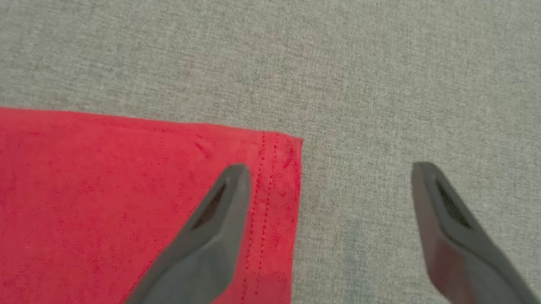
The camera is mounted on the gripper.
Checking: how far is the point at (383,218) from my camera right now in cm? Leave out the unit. 17.6
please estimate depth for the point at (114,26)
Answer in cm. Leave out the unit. 18.0
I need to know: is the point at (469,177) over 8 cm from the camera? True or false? True.
